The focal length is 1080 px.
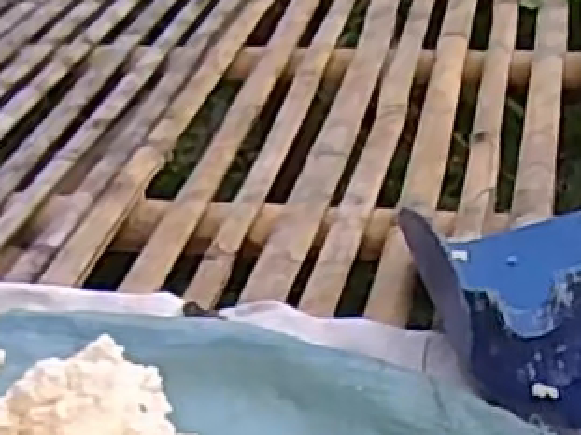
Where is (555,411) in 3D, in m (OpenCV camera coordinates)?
(0.190, 0.140, 0.764)

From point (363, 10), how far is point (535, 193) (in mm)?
555

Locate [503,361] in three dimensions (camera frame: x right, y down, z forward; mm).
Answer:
(154, 104, 773)

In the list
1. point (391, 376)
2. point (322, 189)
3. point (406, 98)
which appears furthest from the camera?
point (406, 98)

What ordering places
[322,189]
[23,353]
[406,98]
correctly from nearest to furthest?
[23,353] → [322,189] → [406,98]

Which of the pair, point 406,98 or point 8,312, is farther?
point 406,98

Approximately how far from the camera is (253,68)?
147.3cm

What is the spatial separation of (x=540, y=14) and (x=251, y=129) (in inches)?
19.03

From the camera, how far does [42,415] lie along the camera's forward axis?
0.82 meters

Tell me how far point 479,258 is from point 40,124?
64.1 centimetres

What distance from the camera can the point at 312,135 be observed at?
51.08 inches

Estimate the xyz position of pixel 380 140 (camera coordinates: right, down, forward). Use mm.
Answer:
(105, -90, 1266)

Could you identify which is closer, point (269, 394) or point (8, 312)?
point (269, 394)

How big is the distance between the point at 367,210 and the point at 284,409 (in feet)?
1.10

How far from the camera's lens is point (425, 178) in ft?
3.88

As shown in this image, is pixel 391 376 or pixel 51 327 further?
pixel 51 327

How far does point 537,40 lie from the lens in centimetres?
144.6

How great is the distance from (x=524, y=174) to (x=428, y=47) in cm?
34.5

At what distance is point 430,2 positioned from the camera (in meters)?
1.60

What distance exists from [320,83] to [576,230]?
47.8 centimetres

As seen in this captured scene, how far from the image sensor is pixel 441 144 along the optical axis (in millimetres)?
1243

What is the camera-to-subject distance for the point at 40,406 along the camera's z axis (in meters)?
0.82

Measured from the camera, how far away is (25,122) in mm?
1405
